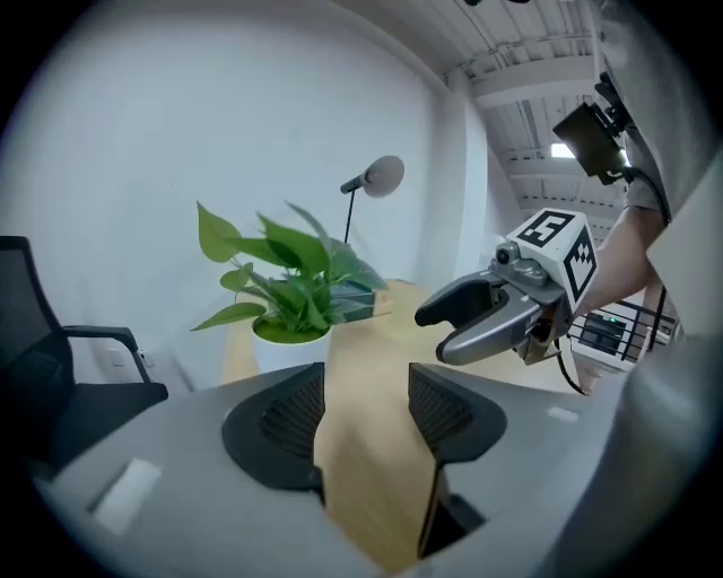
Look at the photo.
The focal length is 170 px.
Along the camera's viewing axis, the spot at pixel (x=332, y=343) is 0.311 metres out.
The camera sees the spot at pixel (x=229, y=364) at a depth of 0.208 metres.
The image puts the spot at pixel (x=462, y=182) at a depth of 1.075 metres.
Measured from the camera, the spot at pixel (x=440, y=283) sits behind the spot at pixel (x=515, y=290) by 1.151 metres.
The image puts the spot at pixel (x=470, y=231) at a depth of 1.225 metres.
The camera sees the spot at pixel (x=301, y=186) at a depth of 0.704 metres.
The straight-line distance between the spot at pixel (x=229, y=364) and the spot at pixel (x=470, y=231) is 1.590 metres.
